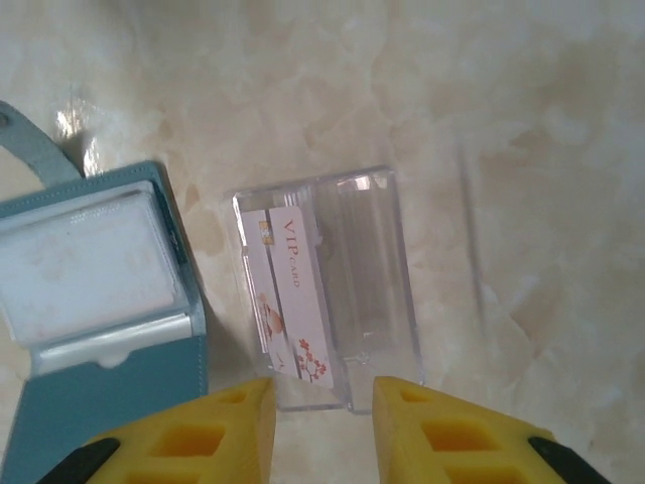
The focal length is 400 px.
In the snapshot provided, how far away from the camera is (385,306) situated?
222mm

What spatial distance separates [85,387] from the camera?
0.206 meters

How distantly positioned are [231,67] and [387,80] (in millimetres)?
81

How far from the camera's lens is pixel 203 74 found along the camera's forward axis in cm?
20.4

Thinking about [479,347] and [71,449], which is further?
[479,347]

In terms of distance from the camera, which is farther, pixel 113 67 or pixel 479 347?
pixel 479 347

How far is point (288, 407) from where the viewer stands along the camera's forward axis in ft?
0.760

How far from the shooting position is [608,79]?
0.204 metres

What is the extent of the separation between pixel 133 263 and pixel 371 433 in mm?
165

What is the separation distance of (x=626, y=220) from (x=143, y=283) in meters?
0.263

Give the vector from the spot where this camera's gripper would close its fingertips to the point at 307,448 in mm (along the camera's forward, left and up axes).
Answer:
(142, 9, -85)

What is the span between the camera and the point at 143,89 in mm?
205

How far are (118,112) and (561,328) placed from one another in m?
0.271

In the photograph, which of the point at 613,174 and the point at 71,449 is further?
the point at 613,174

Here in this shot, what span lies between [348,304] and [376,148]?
0.282 feet

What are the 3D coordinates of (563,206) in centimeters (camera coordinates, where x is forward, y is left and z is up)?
(21.4, -13.1, 2.2)

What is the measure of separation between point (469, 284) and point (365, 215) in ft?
0.230

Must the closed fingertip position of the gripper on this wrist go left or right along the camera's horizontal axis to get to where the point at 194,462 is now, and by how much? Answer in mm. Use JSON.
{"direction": "left", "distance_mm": 20}

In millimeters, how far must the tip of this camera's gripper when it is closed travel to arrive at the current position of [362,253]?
130

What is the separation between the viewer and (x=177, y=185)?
213 millimetres

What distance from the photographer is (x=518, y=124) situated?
208mm

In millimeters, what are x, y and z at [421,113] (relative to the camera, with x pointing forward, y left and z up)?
(207, -52, 70)

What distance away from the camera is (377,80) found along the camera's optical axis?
0.671 ft

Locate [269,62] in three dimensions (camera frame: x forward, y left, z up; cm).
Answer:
(20.3, 2.7, 9.5)

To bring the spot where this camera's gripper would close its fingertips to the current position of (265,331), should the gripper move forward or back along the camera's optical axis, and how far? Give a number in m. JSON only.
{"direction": "forward", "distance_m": 0.128}
